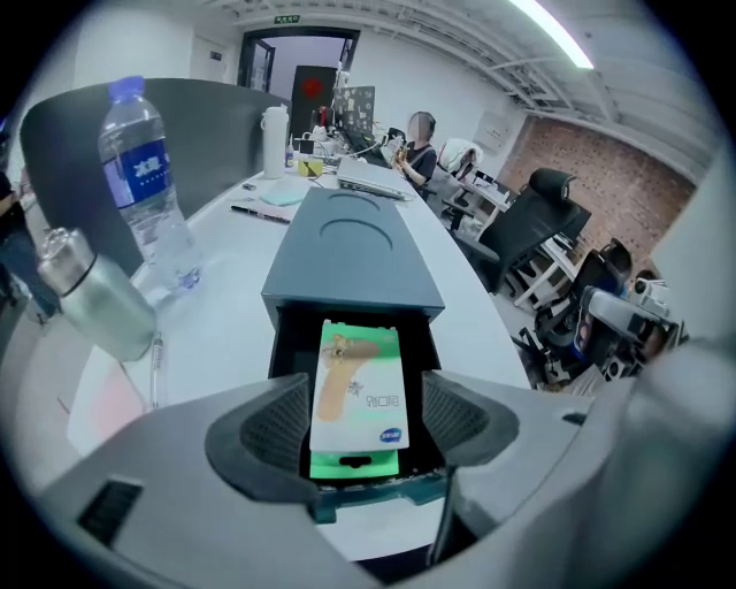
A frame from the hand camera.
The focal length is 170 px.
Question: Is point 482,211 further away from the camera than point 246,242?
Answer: Yes.

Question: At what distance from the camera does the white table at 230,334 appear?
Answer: The depth is 0.146 meters.

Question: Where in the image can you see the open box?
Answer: 351,247

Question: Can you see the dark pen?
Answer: Yes.

